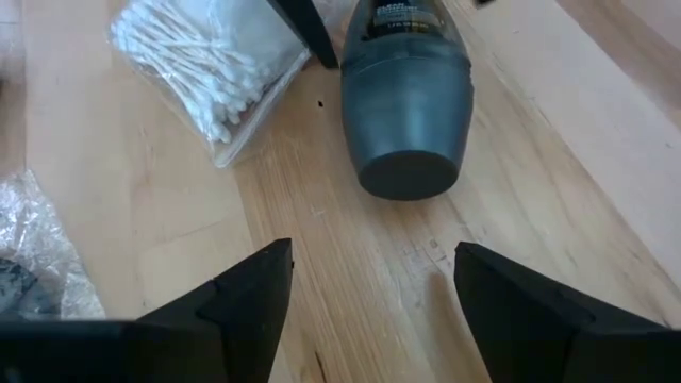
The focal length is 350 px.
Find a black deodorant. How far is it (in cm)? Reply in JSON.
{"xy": [408, 86], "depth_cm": 10.6}
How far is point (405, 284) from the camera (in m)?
0.12
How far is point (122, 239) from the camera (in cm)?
13.7
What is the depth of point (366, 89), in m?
0.11
